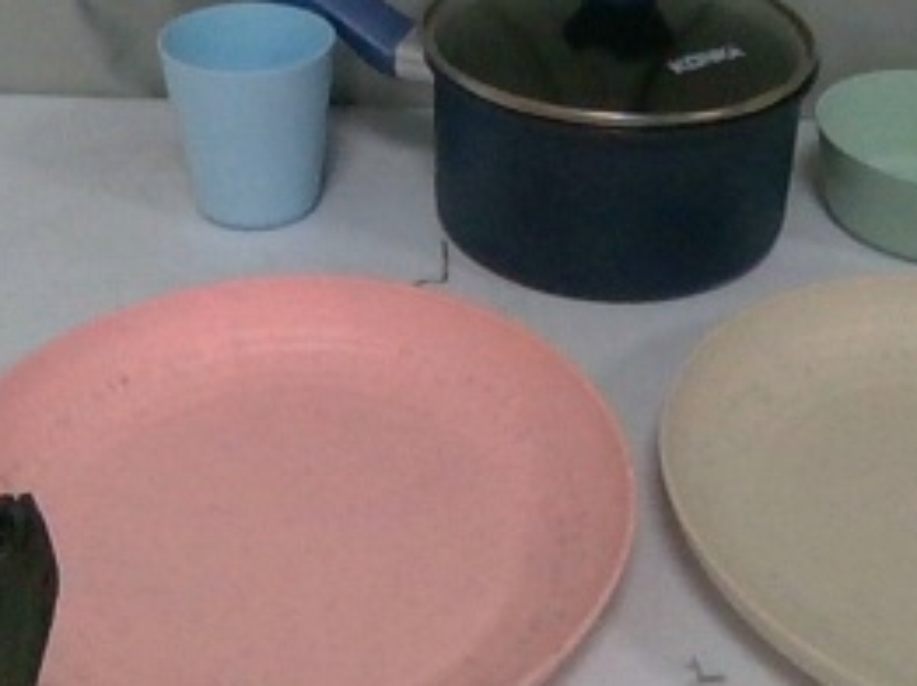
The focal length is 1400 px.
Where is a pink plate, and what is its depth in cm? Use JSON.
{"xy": [337, 502], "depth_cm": 46.9}
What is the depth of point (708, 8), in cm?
60.7
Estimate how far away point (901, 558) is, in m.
0.450
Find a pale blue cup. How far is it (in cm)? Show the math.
Position in the image: (243, 64)
Edges: (246, 5), (246, 225)
Span in pixels = 225 - 5 = 220 px
Actual span ≈ 10.1 cm
Depth = focal length × actual span / span in pixels = 1400 × 10.1 / 220 = 64.3 cm
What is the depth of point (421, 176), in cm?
67.0
